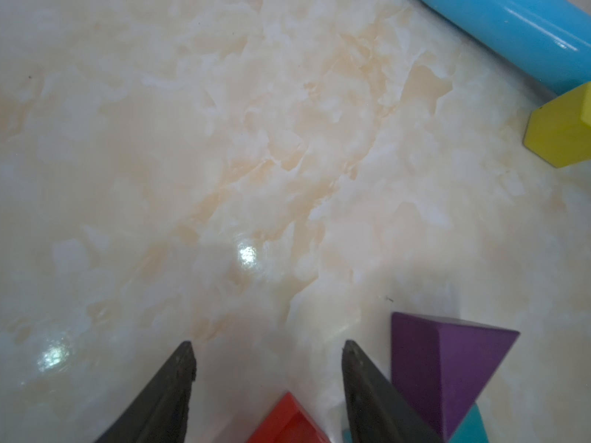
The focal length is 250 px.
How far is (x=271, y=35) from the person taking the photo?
144mm

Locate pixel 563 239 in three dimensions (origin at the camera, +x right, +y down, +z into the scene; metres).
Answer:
(0.166, 0.010, 0.175)

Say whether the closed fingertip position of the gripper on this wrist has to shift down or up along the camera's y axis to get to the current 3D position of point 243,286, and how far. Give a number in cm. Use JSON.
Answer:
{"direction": "up", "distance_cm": 2.0}

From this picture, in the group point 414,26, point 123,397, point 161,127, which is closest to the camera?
point 123,397

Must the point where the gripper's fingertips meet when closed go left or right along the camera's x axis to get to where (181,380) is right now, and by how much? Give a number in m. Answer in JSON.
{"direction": "left", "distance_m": 0.027}

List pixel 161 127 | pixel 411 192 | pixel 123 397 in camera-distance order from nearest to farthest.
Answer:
pixel 123 397 → pixel 161 127 → pixel 411 192

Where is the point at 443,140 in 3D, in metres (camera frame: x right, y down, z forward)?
(0.090, -0.047, 0.164)

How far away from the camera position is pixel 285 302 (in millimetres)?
120

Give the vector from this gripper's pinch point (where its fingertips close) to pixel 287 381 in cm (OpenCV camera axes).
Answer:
(0.6, 2.0, 1.8)

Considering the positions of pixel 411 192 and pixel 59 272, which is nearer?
pixel 59 272

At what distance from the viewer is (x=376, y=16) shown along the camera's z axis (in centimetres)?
16.8

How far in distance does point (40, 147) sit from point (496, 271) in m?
0.244

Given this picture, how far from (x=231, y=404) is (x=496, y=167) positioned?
0.198 m

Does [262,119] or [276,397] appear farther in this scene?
[262,119]

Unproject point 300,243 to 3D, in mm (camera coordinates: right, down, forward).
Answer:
(2, 10, 127)

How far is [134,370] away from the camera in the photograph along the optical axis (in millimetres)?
98

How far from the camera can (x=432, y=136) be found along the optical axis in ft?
0.531

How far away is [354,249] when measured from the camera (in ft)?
0.442

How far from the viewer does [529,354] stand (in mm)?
152

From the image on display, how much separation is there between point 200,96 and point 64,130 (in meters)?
0.066

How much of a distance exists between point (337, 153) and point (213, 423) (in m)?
0.135

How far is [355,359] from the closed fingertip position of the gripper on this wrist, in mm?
31

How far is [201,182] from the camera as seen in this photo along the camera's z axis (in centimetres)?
11.8

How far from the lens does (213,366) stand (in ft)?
0.350

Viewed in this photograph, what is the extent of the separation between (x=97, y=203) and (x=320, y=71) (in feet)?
0.450

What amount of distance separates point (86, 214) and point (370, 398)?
0.419 ft
